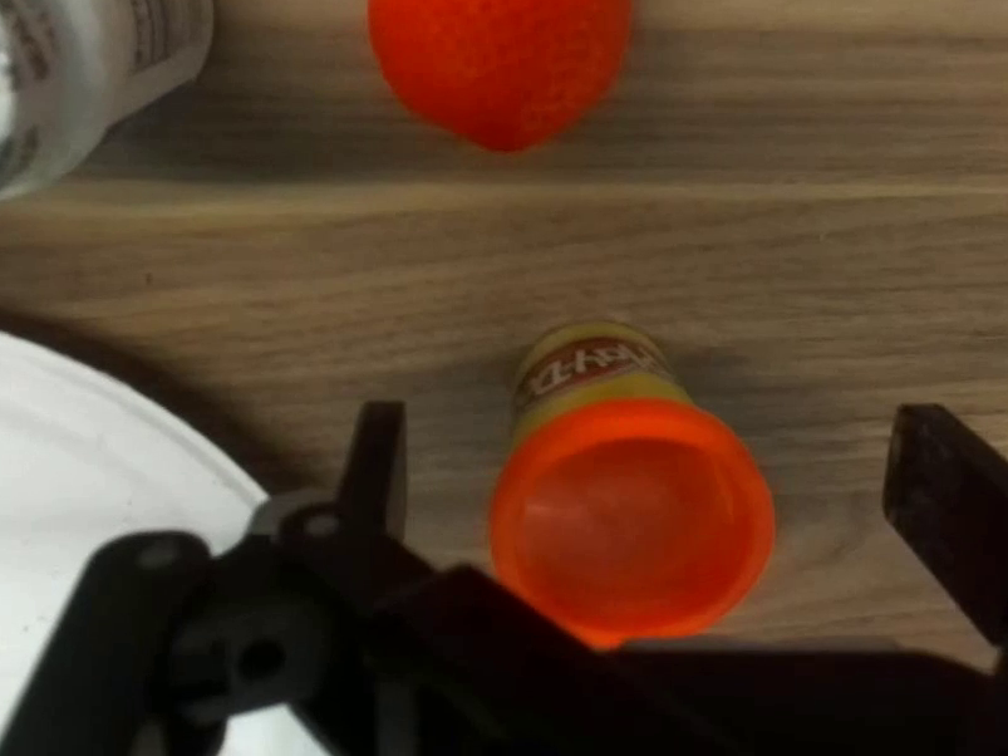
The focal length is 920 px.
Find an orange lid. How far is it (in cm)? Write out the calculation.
Location: (632, 509)
Edge pixels: (491, 541), (770, 498)
Size in pixels = √((770 − 491)² + (541 − 498)²) = 282 px
True size ≈ 5.0 cm
Depth = focal length × true size ÷ size in pixels = 920 × 5.0 ÷ 282 = 16.3 cm
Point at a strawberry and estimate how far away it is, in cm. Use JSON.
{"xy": [498, 0], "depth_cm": 13.9}
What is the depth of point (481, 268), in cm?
20.3
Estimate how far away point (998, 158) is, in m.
0.195
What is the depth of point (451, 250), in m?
0.201
